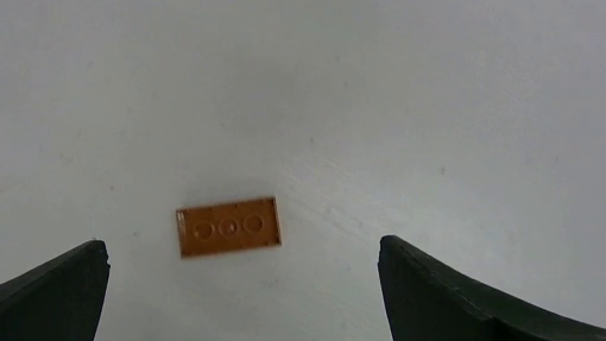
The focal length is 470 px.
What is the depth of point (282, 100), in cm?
31.5
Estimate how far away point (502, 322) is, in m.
0.079
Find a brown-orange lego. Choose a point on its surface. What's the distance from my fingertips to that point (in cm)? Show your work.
Where the fingertips would meet: at (242, 248), depth ≈ 14.9 cm
Brown-orange lego: at (234, 226), depth ≈ 29.8 cm
Forward = object depth - fingertip depth = 29.8 - 14.9 = 14.9 cm
Right of the fingertips ≈ -1.0 cm
Down from the fingertips ≈ 0.5 cm
Straight-line distance = √(forward² + right² + down²) = √(14.9² + (-1.0)² + 0.5²) = 14.9 cm
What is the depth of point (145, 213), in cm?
30.9
